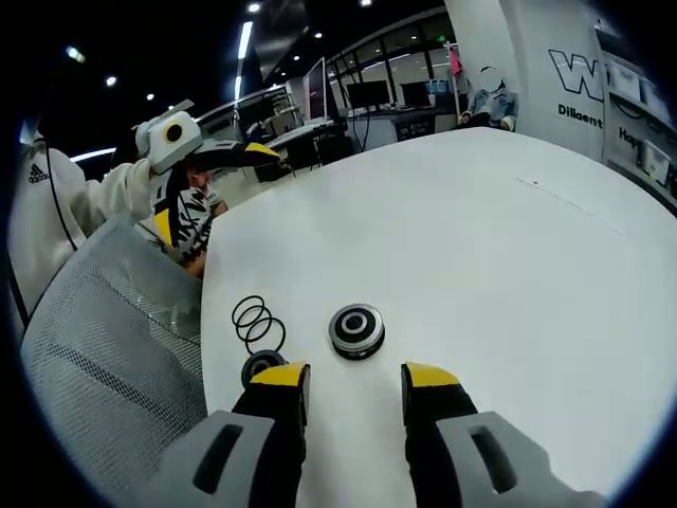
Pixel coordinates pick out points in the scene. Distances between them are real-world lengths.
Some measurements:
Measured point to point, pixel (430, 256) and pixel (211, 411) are 26.5 cm apart.
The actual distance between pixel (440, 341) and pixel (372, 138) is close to 231.1 cm.
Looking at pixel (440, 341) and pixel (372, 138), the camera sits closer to pixel (440, 341).
